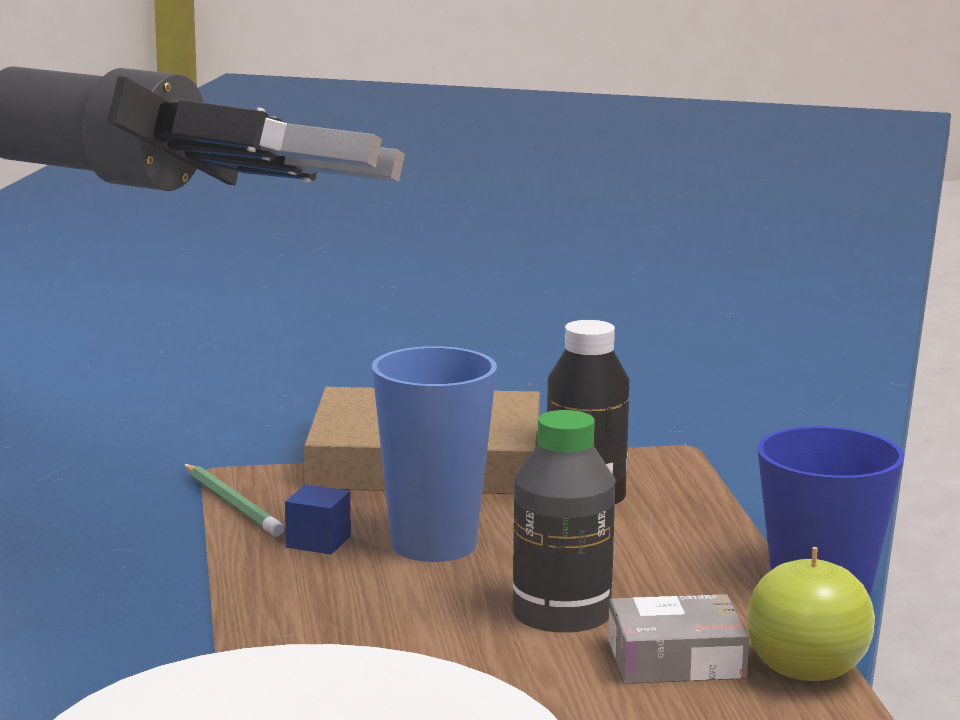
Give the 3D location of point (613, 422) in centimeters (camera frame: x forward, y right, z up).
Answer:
(128.6, 8.1, -3.8)

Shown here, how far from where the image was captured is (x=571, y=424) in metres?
1.116

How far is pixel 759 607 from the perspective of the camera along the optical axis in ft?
3.499

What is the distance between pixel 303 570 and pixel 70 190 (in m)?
0.956

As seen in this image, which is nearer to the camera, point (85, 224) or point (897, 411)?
point (897, 411)

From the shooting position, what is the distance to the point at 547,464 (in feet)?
3.658

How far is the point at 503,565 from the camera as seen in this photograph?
1.216 m

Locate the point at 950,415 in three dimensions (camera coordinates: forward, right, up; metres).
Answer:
(3.560, 0.793, -0.094)

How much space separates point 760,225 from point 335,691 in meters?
1.024

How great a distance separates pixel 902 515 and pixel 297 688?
7.284ft

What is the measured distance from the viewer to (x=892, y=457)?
1.179 m

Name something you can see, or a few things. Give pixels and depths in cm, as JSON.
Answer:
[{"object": "bottle", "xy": [563, 528], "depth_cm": 111.3}, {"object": "pencil", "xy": [236, 500], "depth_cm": 128.6}]

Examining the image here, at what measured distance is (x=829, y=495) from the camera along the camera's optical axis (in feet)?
3.735

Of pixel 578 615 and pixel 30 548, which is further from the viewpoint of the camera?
pixel 30 548

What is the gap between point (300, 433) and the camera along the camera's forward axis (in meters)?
1.424

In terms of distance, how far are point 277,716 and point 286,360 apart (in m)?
0.576

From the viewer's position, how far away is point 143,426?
143.4cm

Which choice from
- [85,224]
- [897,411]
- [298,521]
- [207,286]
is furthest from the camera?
[85,224]
